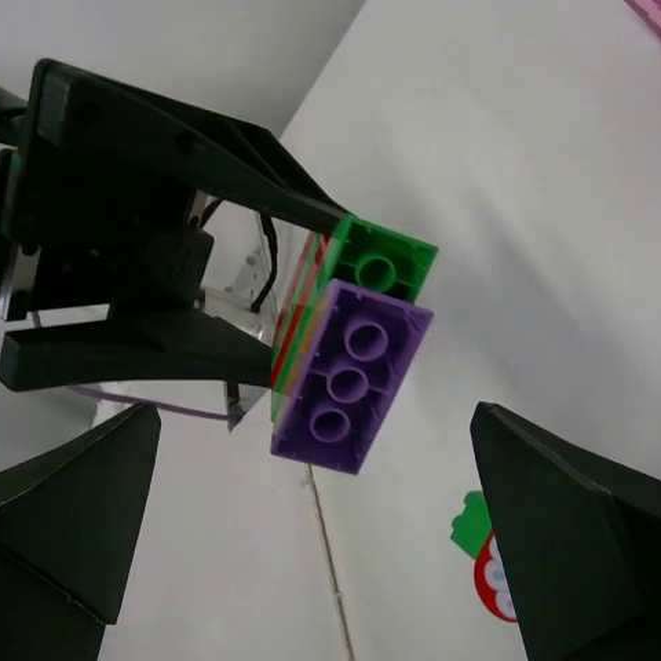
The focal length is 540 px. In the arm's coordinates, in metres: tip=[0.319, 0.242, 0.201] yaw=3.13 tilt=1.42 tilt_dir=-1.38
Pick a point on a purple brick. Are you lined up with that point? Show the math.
Purple brick: at (365, 343)
Where the gripper would land if lowered straight down: (658, 493)
Offset right in the image ~ 0.004 m
Offset up in the image ~ 0.025 m
Image right, in the arm's axes = (cos(yaw), sin(yaw)) = (cos(3.13), sin(3.13)) = (-1.000, 0.012)
Image up, in the arm's axes = (-sin(yaw), cos(yaw)) = (-0.012, -1.000)
Move = offset right * image right + offset up * image up = 0.004 * (-1.000, 0.012) + 0.025 * (-0.012, -1.000) = (-0.004, -0.025) m
New position = tip + move = (0.319, 0.242) + (-0.004, -0.025) = (0.315, 0.217) m
Distance to move = sqrt((-0.004)**2 + (-0.025)**2) = 0.025 m
Lined up (within 0.02 m)? 0.025 >= 0.02, so no
